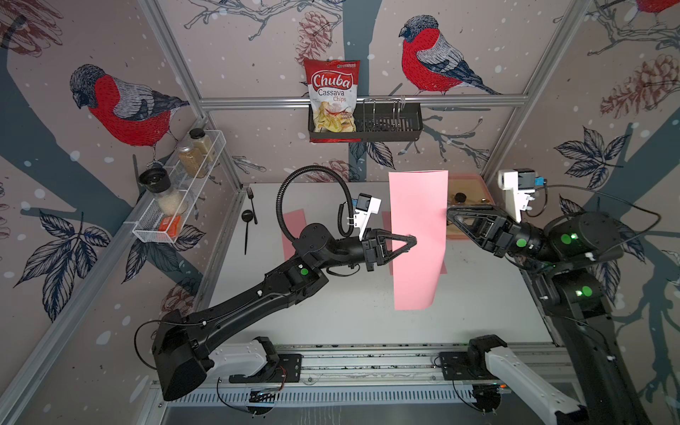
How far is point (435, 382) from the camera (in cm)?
72.5
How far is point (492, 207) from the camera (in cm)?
47.2
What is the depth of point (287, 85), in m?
0.922
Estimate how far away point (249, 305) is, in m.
0.456
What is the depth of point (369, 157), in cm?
119.4
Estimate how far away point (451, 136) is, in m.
1.119
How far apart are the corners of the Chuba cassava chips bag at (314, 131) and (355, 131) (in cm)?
14.4
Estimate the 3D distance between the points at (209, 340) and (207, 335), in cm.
1.0
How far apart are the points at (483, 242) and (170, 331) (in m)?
0.535
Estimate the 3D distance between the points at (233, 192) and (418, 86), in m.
0.957
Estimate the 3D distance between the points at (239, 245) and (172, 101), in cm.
55.0
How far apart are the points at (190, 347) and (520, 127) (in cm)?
122.5
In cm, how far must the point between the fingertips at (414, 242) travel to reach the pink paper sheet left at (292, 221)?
69.2
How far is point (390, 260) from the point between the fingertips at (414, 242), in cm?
6.2
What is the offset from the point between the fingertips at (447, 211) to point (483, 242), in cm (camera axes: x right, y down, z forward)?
5.1, 5.3, -3.2
